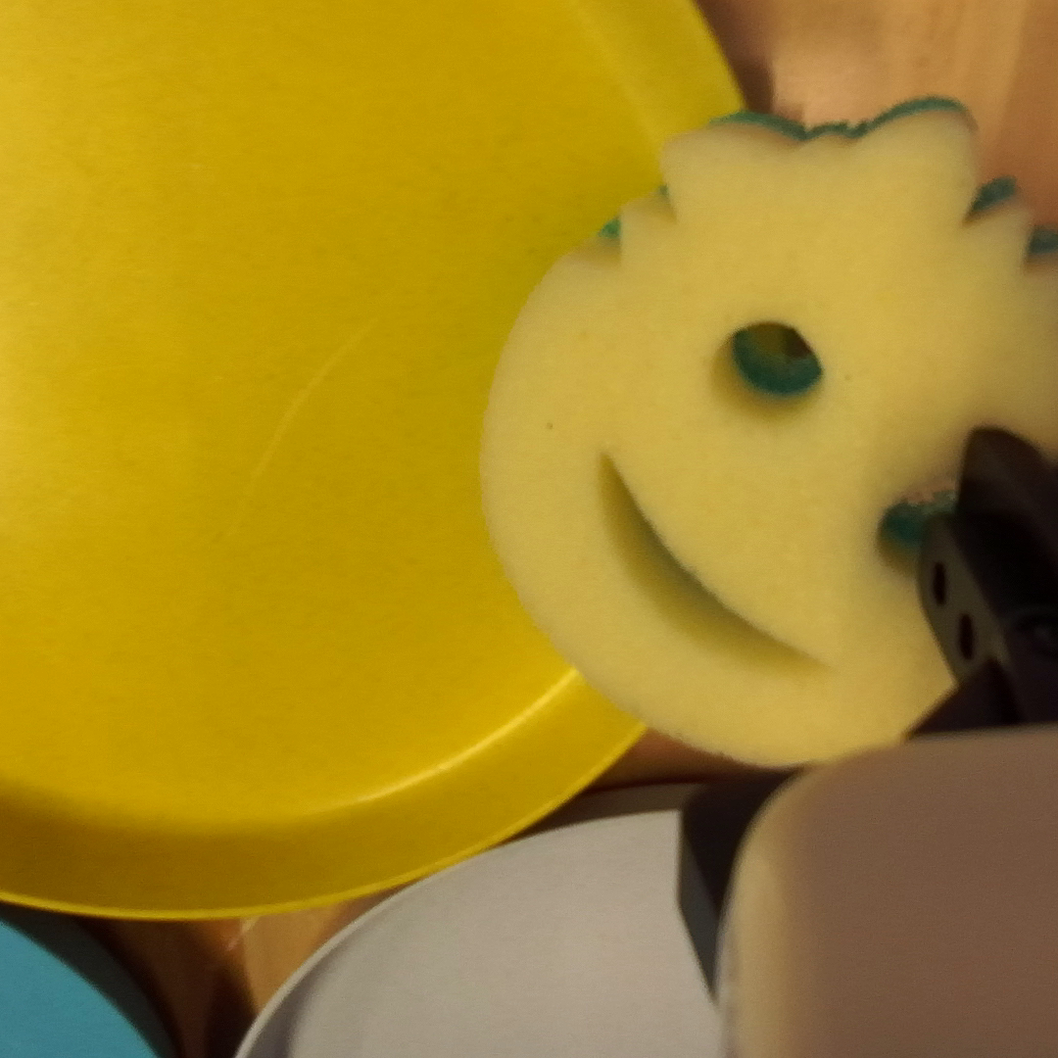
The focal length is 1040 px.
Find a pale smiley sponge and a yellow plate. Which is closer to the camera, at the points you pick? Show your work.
Pale smiley sponge: pixel (820, 310), depth ≈ 14.5 cm
Yellow plate: pixel (121, 248), depth ≈ 20.3 cm
Comparison: 14.5 < 20.3
Closer: pale smiley sponge
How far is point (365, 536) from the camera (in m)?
0.24
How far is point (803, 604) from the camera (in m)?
0.16
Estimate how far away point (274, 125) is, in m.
0.20
